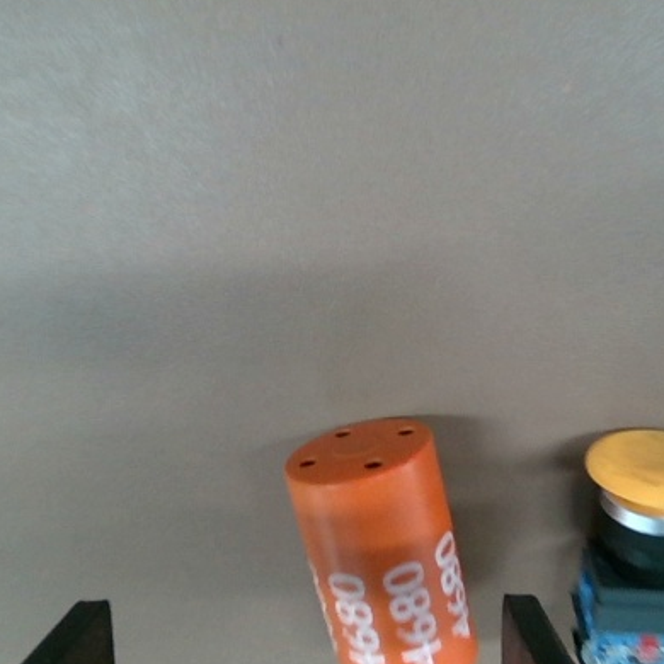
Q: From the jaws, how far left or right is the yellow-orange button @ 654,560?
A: About 9.6 centimeters to the right.
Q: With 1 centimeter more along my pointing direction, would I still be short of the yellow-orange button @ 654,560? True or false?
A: True.
